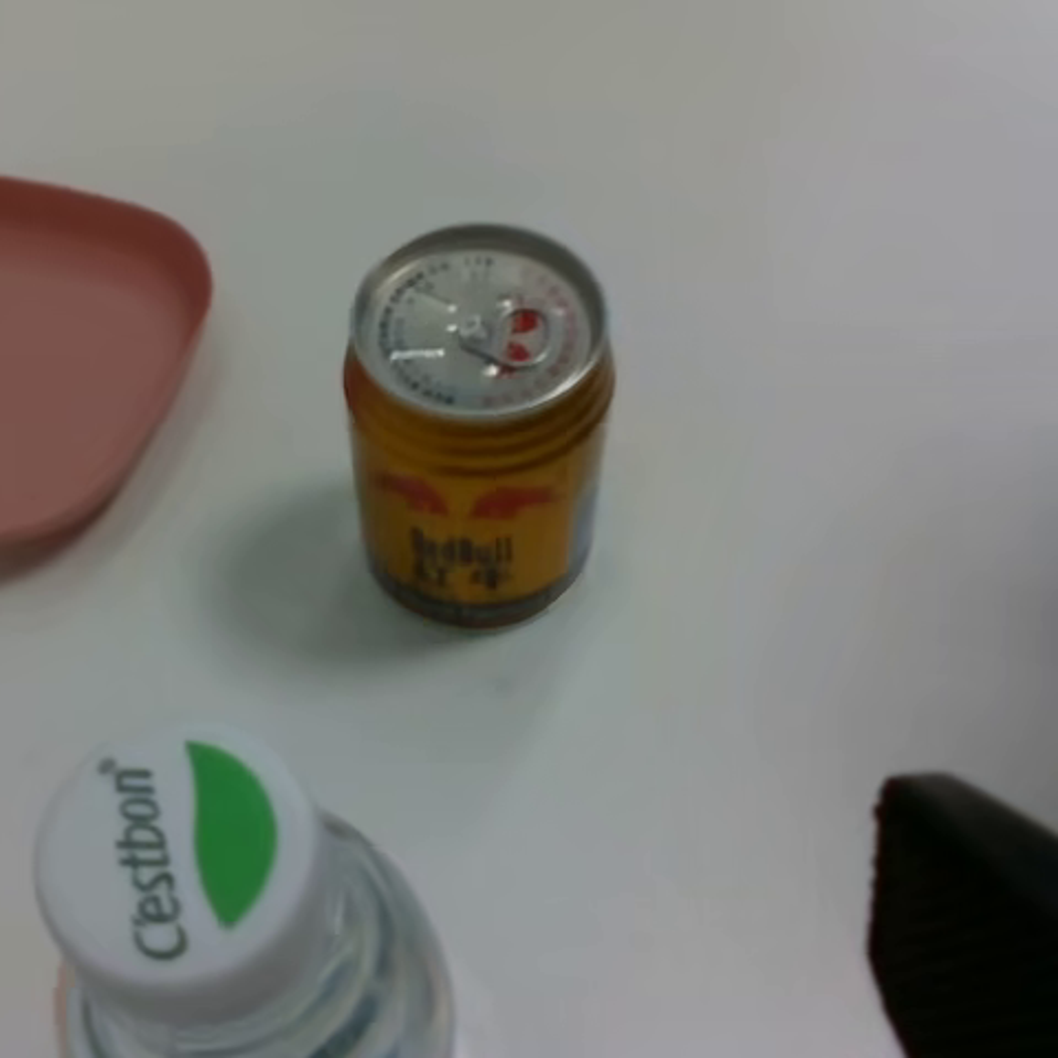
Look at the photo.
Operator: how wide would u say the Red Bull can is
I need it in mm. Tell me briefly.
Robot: The span of the Red Bull can from edge to edge is 55 millimetres.
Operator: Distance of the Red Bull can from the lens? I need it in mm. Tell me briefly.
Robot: The depth of the Red Bull can is 269 millimetres.
